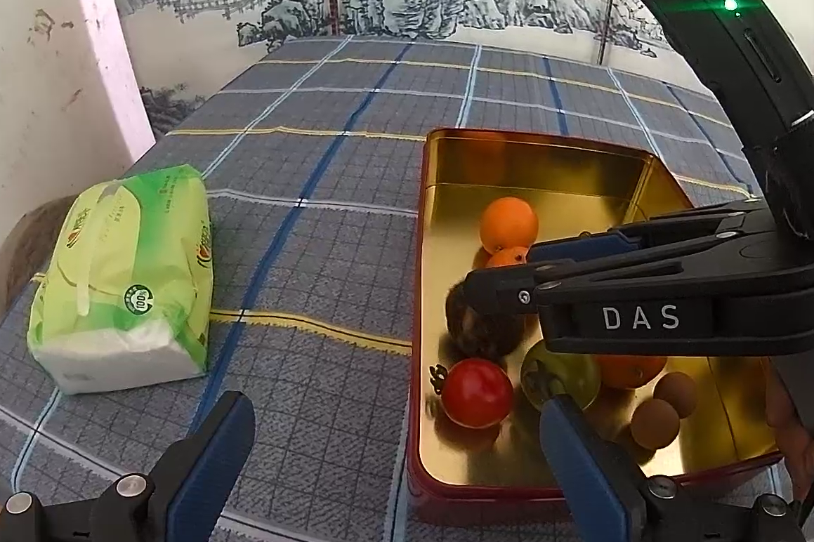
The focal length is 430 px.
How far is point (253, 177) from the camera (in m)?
0.33
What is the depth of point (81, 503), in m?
0.06
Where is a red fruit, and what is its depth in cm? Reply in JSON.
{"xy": [473, 389], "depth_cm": 17.4}
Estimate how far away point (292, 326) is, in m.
0.23
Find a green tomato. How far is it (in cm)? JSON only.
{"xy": [548, 373], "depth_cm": 17.6}
